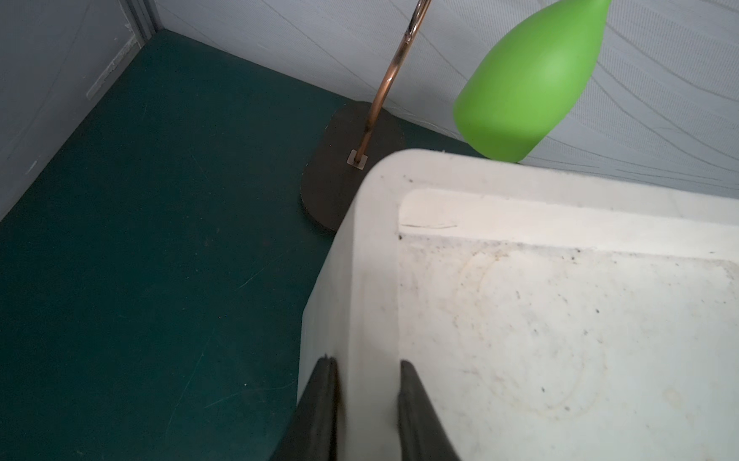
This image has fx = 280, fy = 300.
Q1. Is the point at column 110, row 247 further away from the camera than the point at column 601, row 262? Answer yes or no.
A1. yes

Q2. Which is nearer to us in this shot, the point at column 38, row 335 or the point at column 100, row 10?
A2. It looks like the point at column 38, row 335 is nearer.

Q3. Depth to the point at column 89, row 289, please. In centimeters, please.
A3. Looks like 28.7cm.

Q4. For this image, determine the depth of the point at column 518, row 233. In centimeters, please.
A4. 12.5cm.

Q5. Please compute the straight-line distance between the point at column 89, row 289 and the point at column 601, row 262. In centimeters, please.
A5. Around 42.8cm, point to point.

